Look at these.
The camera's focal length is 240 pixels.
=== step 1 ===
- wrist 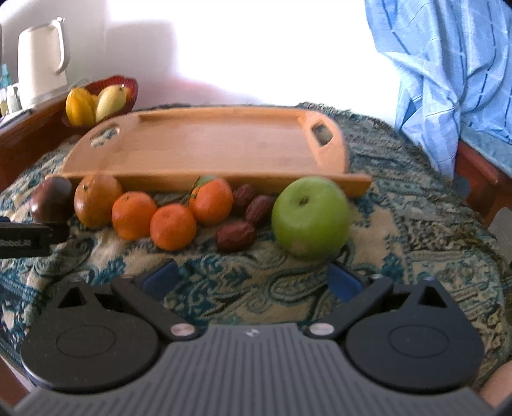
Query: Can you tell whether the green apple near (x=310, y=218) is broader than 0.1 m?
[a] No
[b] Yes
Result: a
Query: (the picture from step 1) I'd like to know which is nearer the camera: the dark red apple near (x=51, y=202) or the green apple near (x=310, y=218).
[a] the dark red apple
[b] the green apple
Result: b
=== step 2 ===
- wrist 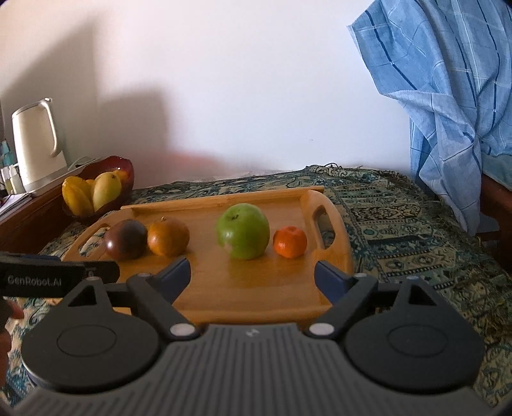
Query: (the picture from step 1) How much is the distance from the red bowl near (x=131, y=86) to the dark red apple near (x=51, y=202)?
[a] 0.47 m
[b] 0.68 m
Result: a
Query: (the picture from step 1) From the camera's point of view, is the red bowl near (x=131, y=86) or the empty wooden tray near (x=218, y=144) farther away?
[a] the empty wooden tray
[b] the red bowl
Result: b
